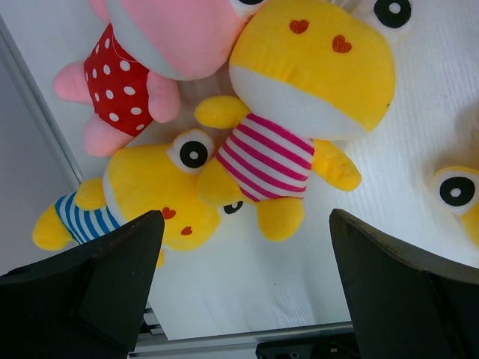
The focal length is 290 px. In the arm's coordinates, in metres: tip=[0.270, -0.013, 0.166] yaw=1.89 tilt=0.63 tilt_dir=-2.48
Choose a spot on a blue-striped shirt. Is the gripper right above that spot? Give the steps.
Blue-striped shirt: pixel (87, 226)
Spot straight below the gripper: (271, 175)
Offset right in the image ≈ -0.179 m
Offset up in the image ≈ -0.060 m
Image right, in the arm's axes = (cos(yaw), sin(yaw)) = (cos(1.89), sin(1.89)) = (-0.314, 0.949)
Image up, in the arm's axes = (-sin(yaw), cos(yaw)) = (-0.949, -0.314)
Move = offset right · image right + offset up · image up = -0.179 · (-0.314, 0.949) + (-0.060) · (-0.949, -0.314) = (0.113, -0.151) m
Target = tip + move = (0.270, -0.013) + (0.113, -0.151) = (0.383, -0.164) m
Length of the move = √(0.113² + (-0.151)²) = 0.189 m
Lined up (within 0.02 m)? 0.189 ≥ 0.02, so no
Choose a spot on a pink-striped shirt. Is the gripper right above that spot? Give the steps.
Pink-striped shirt: pixel (268, 160)
Spot straight below the gripper: (271, 175)
Offset right in the image ≈ -0.002 m
Offset up in the image ≈ 0.012 m
Image right, in the arm's axes = (cos(yaw), sin(yaw)) = (cos(1.89), sin(1.89)) = (-0.314, 0.949)
Image up, in the arm's axes = (-sin(yaw), cos(yaw)) = (-0.949, -0.314)
Move = offset right · image right + offset up · image up = -0.002 · (-0.314, 0.949) + 0.012 · (-0.949, -0.314) = (-0.011, -0.006) m
Target = tip + move = (0.270, -0.013) + (-0.011, -0.006) = (0.259, -0.019) m
Length of the move = √((-0.011)² + (-0.006)²) = 0.013 m
Lined up (within 0.02 m)? 0.013 < 0.02, so yes
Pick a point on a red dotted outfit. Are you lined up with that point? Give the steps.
Red dotted outfit: pixel (117, 78)
Spot straight below the gripper: (271, 175)
Offset right in the image ≈ -0.127 m
Offset up in the image ≈ 0.075 m
Image right, in the arm's axes = (cos(yaw), sin(yaw)) = (cos(1.89), sin(1.89)) = (-0.314, 0.949)
Image up, in the arm's axes = (-sin(yaw), cos(yaw)) = (-0.949, -0.314)
Move = offset right · image right + offset up · image up = -0.127 · (-0.314, 0.949) + 0.075 · (-0.949, -0.314) = (-0.031, -0.144) m
Target = tip + move = (0.270, -0.013) + (-0.031, -0.144) = (0.239, -0.157) m
Length of the move = √((-0.031)² + (-0.144)²) = 0.147 m
Lined up (within 0.02 m)? 0.147 ≥ 0.02, so no
